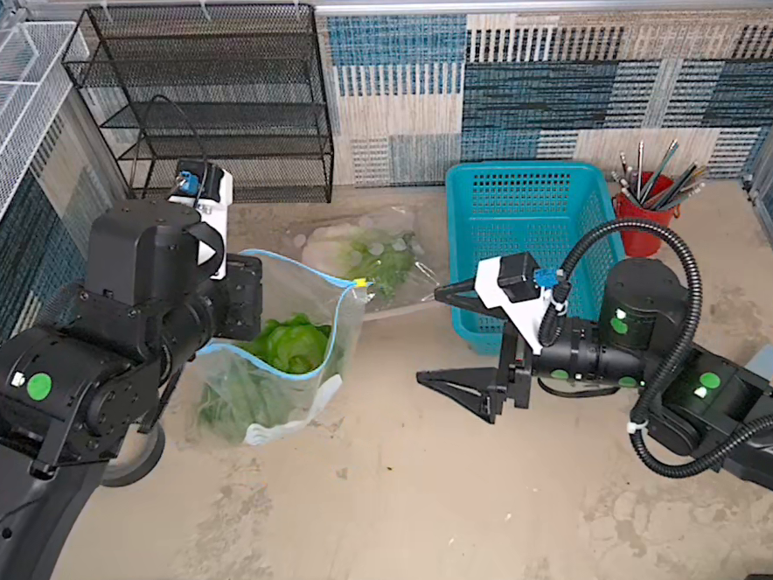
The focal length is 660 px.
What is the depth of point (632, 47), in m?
1.057
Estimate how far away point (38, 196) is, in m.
1.008
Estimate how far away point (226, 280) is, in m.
0.542
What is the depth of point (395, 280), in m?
1.026
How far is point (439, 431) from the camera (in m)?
0.929
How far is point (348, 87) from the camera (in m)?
1.101
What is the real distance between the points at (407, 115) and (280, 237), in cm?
30.9
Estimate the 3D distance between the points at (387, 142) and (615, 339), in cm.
73.6
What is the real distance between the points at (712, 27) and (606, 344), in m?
0.701
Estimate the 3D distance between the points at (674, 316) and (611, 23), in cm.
66.8
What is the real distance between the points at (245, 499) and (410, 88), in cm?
67.8
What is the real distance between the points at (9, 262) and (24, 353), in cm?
63.0
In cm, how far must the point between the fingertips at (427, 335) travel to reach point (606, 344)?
16.5
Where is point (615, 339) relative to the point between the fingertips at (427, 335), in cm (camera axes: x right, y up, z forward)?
15.2, 0.7, -8.5
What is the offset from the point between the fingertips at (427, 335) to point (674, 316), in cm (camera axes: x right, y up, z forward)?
18.5, 3.0, -12.7
